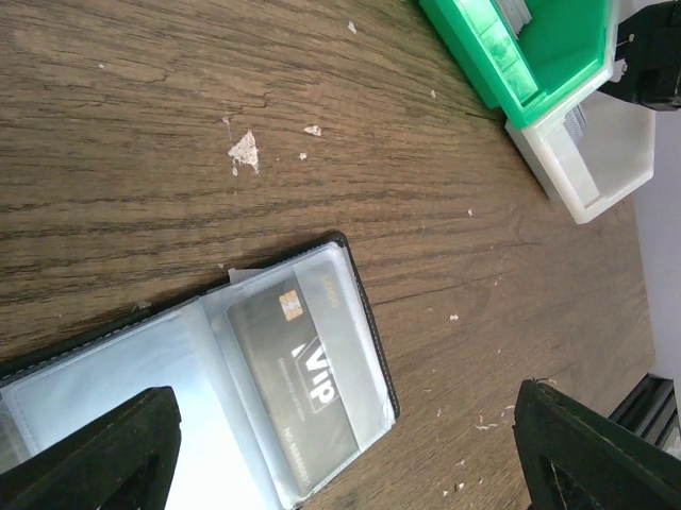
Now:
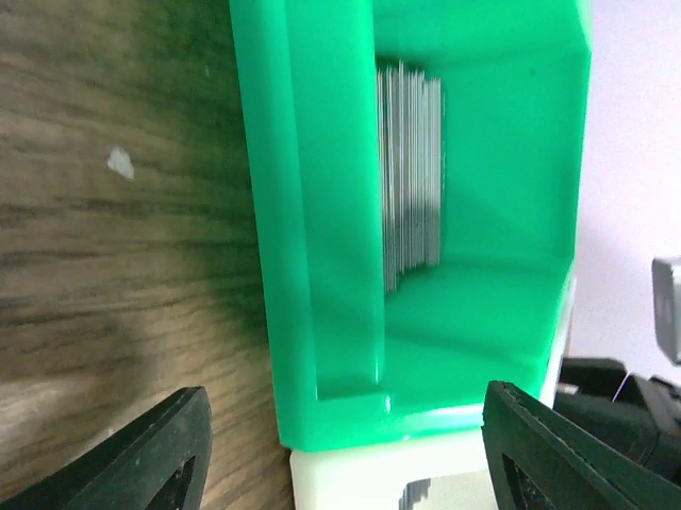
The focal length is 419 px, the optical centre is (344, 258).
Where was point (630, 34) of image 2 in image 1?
out of view
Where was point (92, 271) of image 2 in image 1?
[348, 65]
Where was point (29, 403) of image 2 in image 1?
[338, 103]
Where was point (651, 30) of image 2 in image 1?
out of view
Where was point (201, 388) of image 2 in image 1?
on the gripper
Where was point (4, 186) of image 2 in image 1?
[324, 29]
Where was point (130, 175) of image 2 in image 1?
[355, 33]
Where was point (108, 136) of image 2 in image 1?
[346, 17]
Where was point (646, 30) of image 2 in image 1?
out of view
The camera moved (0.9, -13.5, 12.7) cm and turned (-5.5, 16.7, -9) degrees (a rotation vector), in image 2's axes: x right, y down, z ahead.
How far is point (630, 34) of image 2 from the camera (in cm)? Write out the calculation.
Match in image 1: out of view, so can't triangulate
Depth by eye ≈ 51.5 cm
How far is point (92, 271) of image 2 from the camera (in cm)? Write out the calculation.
Match in image 1: (348, 65)
Lens distortion: small
Without the rotation = (348, 65) rotated by (5.5, -16.7, 9) degrees = (257, 0)
Shift in y = 0 - 271 = -271 px
Pixels from centre = 0 - 258 = -258 px
Depth = (focal length * move down - pixels from centre * move ahead) / shift = (419 * (-13.5) - (-258) * 12.7) / (-271) = (-5656.5 - (-3276.6)) / (-271) = -2379.9 / (-271) = 8.8 cm
